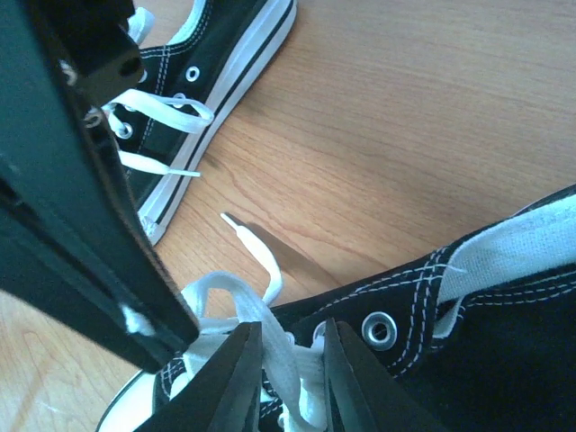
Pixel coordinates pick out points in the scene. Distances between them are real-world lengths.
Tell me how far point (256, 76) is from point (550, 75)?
0.15m

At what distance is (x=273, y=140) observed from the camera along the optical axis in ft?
0.68

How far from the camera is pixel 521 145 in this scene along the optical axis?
140 millimetres

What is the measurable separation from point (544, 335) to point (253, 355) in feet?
0.26

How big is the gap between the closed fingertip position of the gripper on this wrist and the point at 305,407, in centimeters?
1.9

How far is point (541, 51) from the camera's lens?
0.478 feet

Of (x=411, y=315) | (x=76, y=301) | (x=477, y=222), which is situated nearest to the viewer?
(x=76, y=301)

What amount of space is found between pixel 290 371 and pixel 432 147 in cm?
11.8

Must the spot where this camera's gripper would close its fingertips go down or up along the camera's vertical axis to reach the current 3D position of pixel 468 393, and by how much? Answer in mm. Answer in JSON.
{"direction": "down", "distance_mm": 18}

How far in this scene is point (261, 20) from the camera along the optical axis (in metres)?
0.20

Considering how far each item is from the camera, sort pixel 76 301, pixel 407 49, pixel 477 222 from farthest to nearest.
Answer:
pixel 407 49, pixel 477 222, pixel 76 301

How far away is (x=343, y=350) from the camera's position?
0.240 ft

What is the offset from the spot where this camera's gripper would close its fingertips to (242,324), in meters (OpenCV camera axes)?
(-0.012, -0.007, -0.008)

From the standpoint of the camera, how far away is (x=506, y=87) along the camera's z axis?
0.489ft

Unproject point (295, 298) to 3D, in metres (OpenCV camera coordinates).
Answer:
(0.003, 0.040, 0.172)

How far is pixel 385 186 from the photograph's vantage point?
0.16m

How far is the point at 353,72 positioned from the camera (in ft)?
0.63

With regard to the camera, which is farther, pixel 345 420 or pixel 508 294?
pixel 508 294

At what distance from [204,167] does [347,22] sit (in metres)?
0.12

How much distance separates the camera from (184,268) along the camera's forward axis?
8.45 inches

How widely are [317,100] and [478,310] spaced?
5.45 inches

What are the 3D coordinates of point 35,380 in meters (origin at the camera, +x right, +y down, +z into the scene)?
(-0.187, 0.122, 0.258)

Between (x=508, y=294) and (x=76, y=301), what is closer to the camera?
(x=76, y=301)

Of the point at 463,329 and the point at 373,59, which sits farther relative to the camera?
the point at 373,59

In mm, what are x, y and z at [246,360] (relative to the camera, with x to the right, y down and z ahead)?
(-9, 30, 74)

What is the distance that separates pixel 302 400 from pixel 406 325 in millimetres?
35

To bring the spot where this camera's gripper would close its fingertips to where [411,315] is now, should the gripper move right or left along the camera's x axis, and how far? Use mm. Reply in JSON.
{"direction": "right", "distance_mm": 31}
